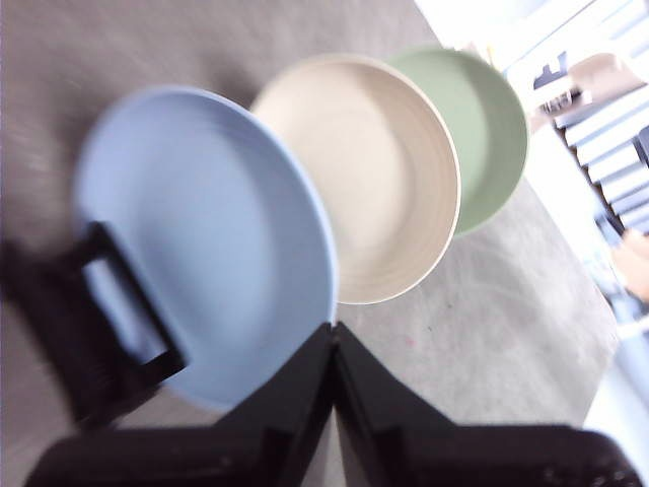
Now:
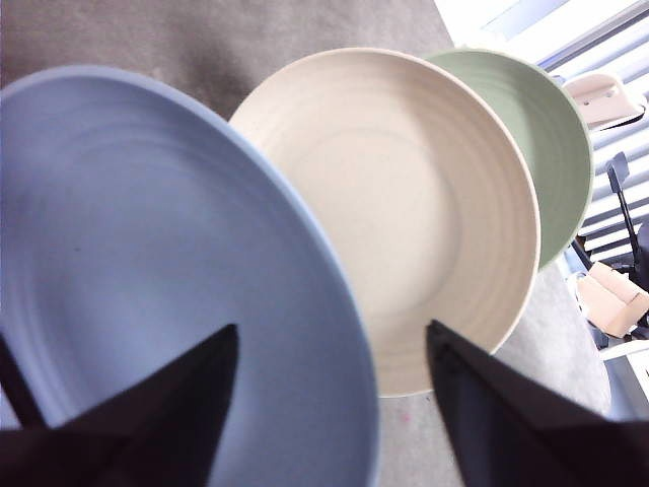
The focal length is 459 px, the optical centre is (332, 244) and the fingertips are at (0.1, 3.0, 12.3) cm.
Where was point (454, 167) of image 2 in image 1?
[405, 131]
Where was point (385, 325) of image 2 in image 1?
[374, 253]
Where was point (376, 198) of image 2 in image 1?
[355, 160]
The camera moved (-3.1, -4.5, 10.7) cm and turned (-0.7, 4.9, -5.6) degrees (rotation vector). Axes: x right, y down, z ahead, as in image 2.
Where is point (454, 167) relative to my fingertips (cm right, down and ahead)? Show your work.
Match in image 1: (405, 131)
Lens distortion: small
With the camera's turn undone = (405, 131) rotated by (0.7, -4.9, 5.6) degrees = (376, 132)
Shift in x = 376 - 454 = -78 px
Pixels from centre = 376 - 332 = 44 px
Depth = (focal length * move right - pixels from centre * move ahead) / shift = (459 * (-3.1) - 44 * 10.7) / (-78) = (-1422.9 - 470.8) / (-78) = -1893.7 / (-78) = 24.3 cm
Right of the camera = (x - centre x) * depth / focal length = (454 - 332) * 24.3 / 459 = 6.5 cm
Down from the camera = (y - centre y) * depth / focal length = (167 - 244) * 24.3 / 459 = -4.1 cm
Offset = (right, down, depth) - fingertips = (6.5, -4.1, 24.3) - (0.1, 3.0, 12.3) = (6.4, -7.1, 12.0) cm
If I closed now, would that point be between the fingertips? no
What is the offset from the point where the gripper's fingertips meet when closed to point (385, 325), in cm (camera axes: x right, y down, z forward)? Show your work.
Match in image 1: (374, 253)
Lens distortion: small
With the camera's turn undone = (374, 253) rotated by (0.7, -4.9, 5.6) degrees = (334, 249)
Shift in y = 249 - 325 = -76 px
Pixels from centre = 249 - 244 = 5 px
Depth = (focal length * move down - pixels from centre * move ahead) / shift = (459 * (-4.5) - 5 * 10.7) / (-76) = (-2065.5 - 53.5) / (-76) = -2119 / (-76) = 27.9 cm
Right of the camera = (x - centre x) * depth / focal length = (385 - 332) * 27.9 / 459 = 3.2 cm
Down from the camera = (y - centre y) * depth / focal length = (325 - 244) * 27.9 / 459 = 4.9 cm
Offset = (right, down, depth) - fingertips = (3.2, 4.9, 27.9) - (0.1, 3.0, 12.3) = (3.1, 1.9, 15.6) cm
If I closed now, would that point be between the fingertips? no
